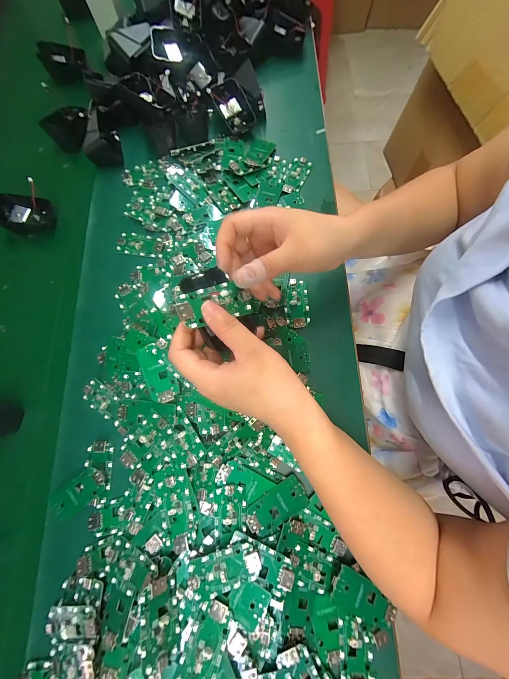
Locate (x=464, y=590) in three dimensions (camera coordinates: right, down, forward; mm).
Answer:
(143, 170, 178)

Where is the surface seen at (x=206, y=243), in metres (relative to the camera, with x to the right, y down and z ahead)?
(-0.062, -0.125, 0.341)

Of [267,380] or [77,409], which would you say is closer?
[267,380]

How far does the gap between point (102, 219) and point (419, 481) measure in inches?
21.19

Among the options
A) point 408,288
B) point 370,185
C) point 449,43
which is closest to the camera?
point 408,288

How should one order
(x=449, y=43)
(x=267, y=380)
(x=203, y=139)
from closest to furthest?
(x=267, y=380) → (x=203, y=139) → (x=449, y=43)

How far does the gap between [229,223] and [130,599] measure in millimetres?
341

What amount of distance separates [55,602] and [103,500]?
0.096 metres

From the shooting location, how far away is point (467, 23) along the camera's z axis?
0.449 m

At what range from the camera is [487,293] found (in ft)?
0.567

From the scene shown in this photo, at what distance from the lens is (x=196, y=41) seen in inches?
15.16

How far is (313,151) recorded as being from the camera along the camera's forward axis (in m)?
0.389

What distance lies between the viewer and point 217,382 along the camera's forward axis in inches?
7.36

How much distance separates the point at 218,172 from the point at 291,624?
0.527 metres

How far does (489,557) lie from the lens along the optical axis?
18.5 centimetres

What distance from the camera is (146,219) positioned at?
35.8 centimetres

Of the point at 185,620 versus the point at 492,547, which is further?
the point at 185,620

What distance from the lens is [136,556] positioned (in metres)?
0.247

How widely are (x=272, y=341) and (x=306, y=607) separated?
25.4cm

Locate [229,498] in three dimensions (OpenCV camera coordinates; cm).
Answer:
(-2.5, 15.7, 25.9)

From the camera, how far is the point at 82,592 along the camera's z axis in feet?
0.818

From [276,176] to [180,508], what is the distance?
0.428m

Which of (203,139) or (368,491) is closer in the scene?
(368,491)
